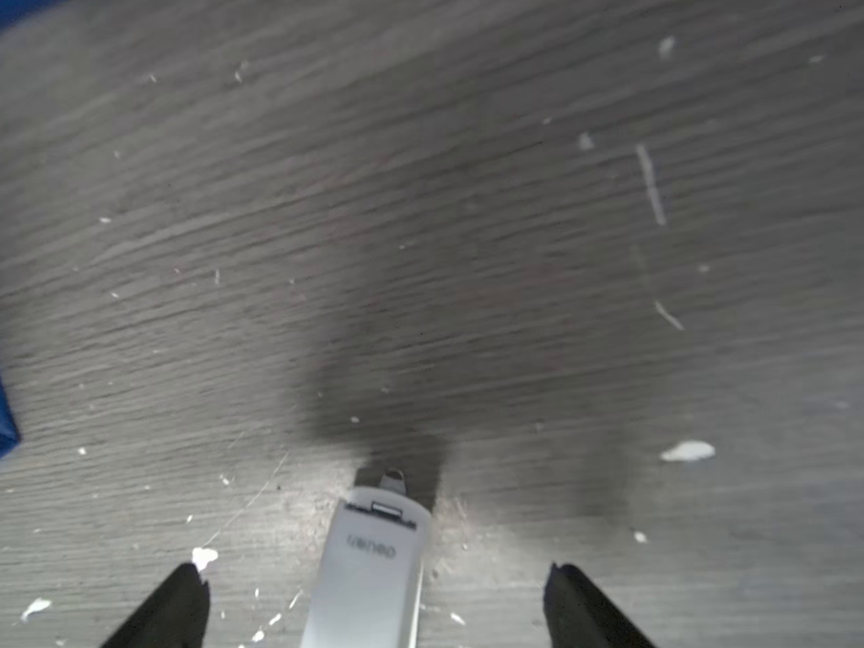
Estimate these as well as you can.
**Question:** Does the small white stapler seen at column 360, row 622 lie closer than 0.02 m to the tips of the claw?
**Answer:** Yes.

